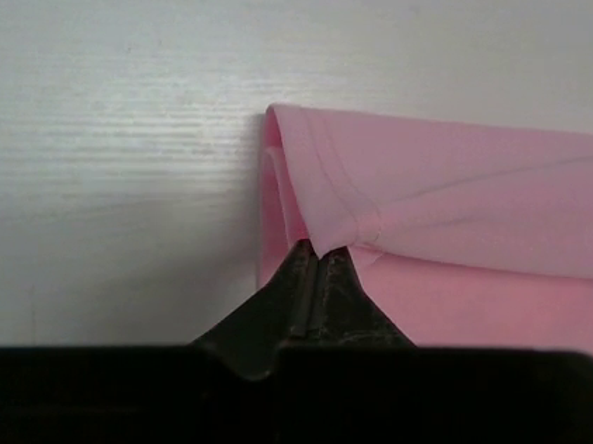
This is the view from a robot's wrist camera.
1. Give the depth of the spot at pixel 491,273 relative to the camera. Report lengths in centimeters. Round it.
About 23 cm.
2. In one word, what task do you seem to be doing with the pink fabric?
Folding
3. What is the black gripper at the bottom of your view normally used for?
It is normally used for grasping and holding objects.
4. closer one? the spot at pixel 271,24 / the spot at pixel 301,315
The spot at pixel 301,315.
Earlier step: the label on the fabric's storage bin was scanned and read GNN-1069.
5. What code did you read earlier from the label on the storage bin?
The label on the storage bin read GNN-1069.
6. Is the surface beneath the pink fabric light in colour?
Yes, it's a pale surface.
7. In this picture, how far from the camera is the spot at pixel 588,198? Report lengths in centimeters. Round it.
About 24 cm.
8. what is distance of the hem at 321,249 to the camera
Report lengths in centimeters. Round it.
About 14 cm.
